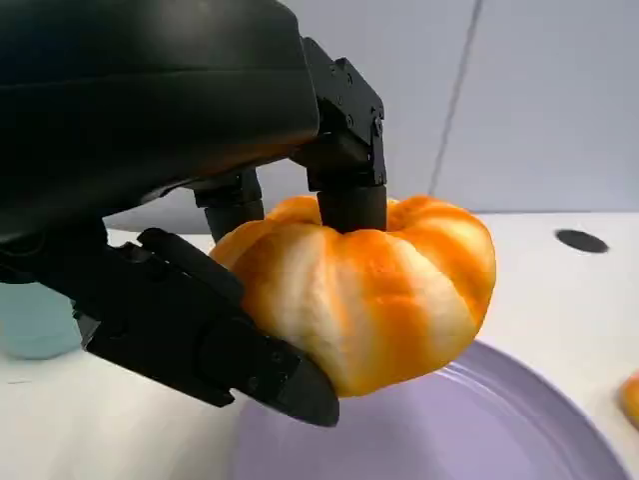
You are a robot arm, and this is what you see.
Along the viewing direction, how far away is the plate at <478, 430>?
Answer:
23.2 centimeters.
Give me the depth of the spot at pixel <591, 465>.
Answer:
20.6 centimeters.
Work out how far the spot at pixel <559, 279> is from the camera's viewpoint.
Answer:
38.5 centimeters.
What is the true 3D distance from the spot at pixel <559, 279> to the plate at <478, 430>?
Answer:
22.1 centimeters.
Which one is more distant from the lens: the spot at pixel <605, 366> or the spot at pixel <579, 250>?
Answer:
The spot at pixel <579, 250>.
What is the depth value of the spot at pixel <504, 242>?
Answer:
44.4 centimeters.
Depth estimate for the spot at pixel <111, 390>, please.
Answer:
24.5 centimeters.
